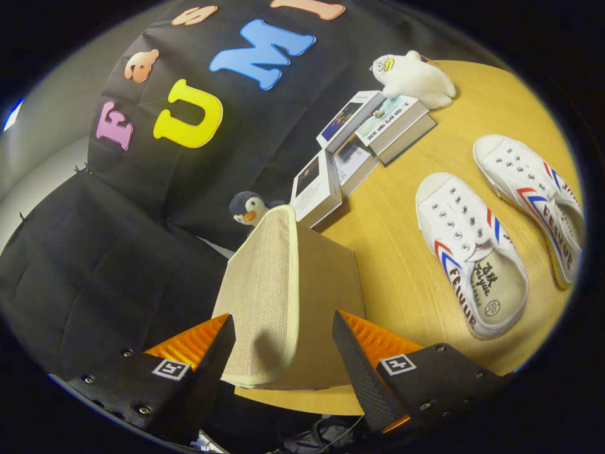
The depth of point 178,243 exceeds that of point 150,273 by 21cm.
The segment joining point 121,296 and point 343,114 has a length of 114cm.
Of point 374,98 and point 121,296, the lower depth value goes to point 374,98.
